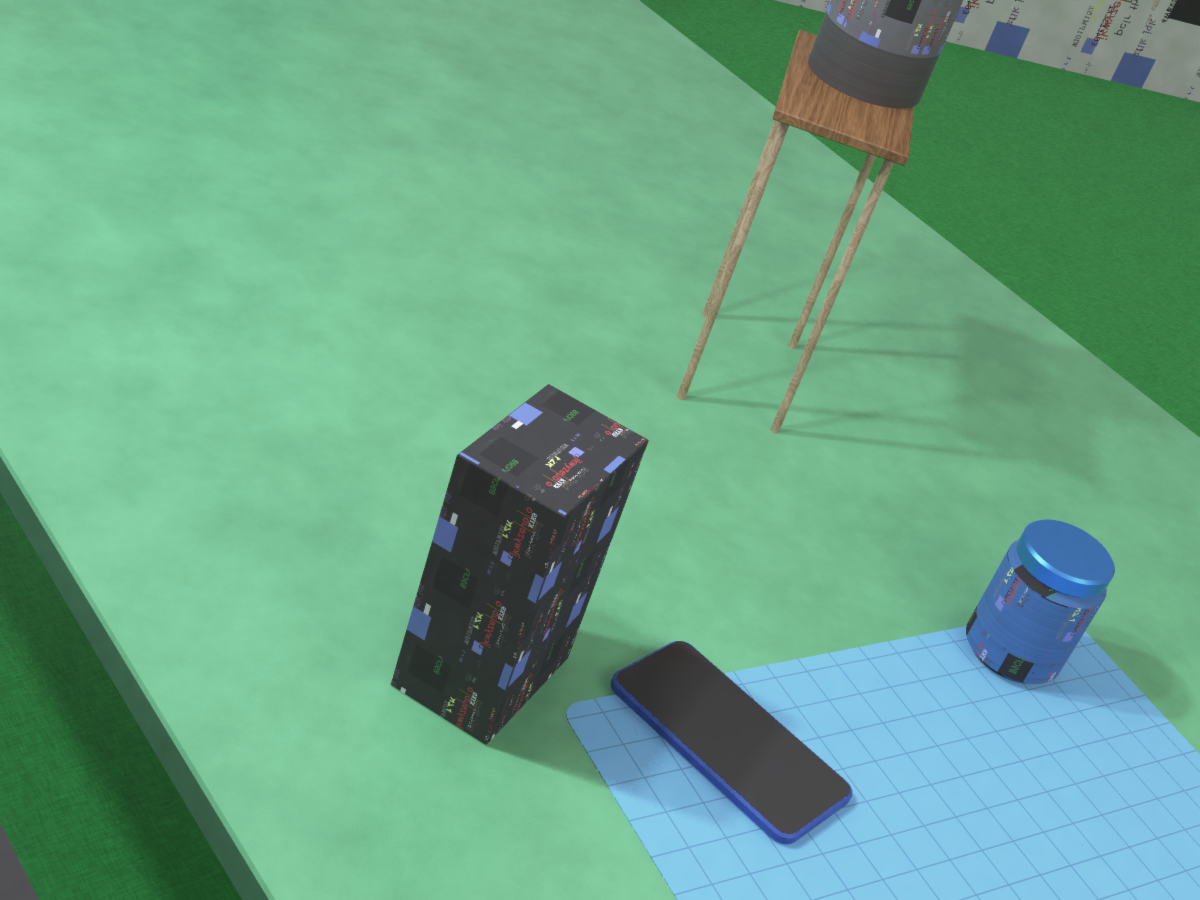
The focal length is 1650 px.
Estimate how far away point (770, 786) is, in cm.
96.2
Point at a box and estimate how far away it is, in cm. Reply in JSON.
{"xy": [515, 559], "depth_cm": 86.7}
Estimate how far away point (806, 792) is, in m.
0.966
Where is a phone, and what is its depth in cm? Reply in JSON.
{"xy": [732, 741], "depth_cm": 98.3}
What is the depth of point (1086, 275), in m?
3.190
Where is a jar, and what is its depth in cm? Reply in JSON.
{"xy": [1040, 602], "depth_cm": 107.3}
